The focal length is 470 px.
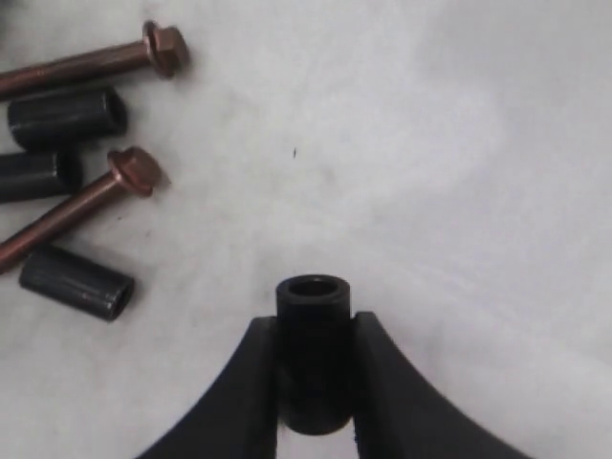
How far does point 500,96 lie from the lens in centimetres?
16.1

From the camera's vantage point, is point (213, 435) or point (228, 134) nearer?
point (213, 435)

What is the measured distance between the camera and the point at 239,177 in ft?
0.53

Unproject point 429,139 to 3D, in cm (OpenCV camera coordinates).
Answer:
(4.1, -2.4, 16.1)

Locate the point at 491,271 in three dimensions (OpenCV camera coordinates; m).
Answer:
(0.063, 0.022, 0.165)

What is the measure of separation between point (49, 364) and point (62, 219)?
5.5cm

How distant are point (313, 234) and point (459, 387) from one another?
2.98 inches

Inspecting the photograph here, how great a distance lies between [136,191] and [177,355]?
60 mm

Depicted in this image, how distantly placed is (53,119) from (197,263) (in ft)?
0.21

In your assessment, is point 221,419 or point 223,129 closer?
point 221,419

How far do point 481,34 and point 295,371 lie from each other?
125 millimetres

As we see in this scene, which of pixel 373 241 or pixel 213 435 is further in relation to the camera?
pixel 373 241

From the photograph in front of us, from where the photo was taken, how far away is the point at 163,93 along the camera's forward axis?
0.524ft

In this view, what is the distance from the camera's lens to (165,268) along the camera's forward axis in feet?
0.54

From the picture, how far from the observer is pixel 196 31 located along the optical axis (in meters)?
0.16

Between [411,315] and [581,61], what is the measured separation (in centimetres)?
10.4

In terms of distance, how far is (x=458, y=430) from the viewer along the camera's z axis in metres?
0.07

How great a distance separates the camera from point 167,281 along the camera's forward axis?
6.46 inches

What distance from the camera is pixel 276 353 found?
10.0cm

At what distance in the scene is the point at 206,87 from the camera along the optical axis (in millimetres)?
160

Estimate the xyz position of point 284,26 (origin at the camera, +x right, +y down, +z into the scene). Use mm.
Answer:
(-9, -62, 158)
